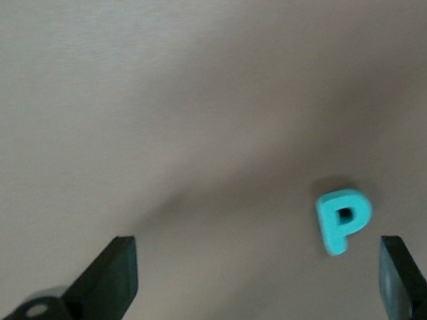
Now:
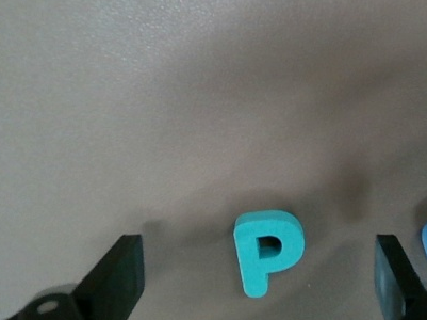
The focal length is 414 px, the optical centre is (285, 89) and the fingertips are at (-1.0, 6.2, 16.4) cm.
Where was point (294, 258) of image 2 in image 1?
[364, 222]
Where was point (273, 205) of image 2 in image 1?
[343, 186]
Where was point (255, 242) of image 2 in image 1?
[335, 214]
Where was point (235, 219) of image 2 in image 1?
[316, 199]
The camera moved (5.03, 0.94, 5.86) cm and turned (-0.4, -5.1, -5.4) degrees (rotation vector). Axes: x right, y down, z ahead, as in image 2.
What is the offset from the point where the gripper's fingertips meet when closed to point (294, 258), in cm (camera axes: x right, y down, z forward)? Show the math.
Same point in image 1: (364, 222)
Lens distortion: small
Corrected for the turn = (364, 222) rotated by (0.4, 5.1, 5.4) degrees = (390, 230)
Parallax in x = 390 - 294 = 96 px
Pixels from centre = 390 - 285 = 105 px
Depth = (focal length · move right - pixels from centre · move ahead) / parallax = (414 · 5.03 - 105 · 5.86) / 96 = (2082.42 - 615.3) / 96 = 1467.12 / 96 = 15.3 cm
Right of the camera = (x - centre x) · depth / focal length = (294 - 285) · 15.3 / 414 = 0.3 cm
Down from the camera = (y - centre y) · depth / focal length = (258 - 89) · 15.3 / 414 = 6.2 cm
Offset = (right, down, depth) - fingertips = (0.3, 6.2, 15.3) - (-1.0, 6.2, 16.4) = (1.3, 0.0, -1.1) cm
Is that point where the fingertips would close? yes
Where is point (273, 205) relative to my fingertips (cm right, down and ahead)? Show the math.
Same point in image 1: (343, 186)
Lens distortion: small
Corrected for the turn = (343, 186) rotated by (0.4, 5.1, 5.4) degrees = (372, 191)
Parallax in x = 372 - 273 = 99 px
Pixels from centre = 372 - 285 = 87 px
Depth = (focal length · move right - pixels from centre · move ahead) / parallax = (414 · 5.03 - 87 · 5.86) / 99 = (2082.42 - 509.82) / 99 = 1572.6 / 99 = 15.9 cm
Right of the camera = (x - centre x) · depth / focal length = (273 - 285) · 15.9 / 414 = -0.5 cm
Down from the camera = (y - centre y) · depth / focal length = (205 - 89) · 15.9 / 414 = 4.5 cm
Offset = (right, down, depth) - fingertips = (-0.5, 4.5, 15.9) - (-1.0, 6.2, 16.4) = (0.5, -1.7, -0.5) cm
Is that point where the fingertips would close? maybe
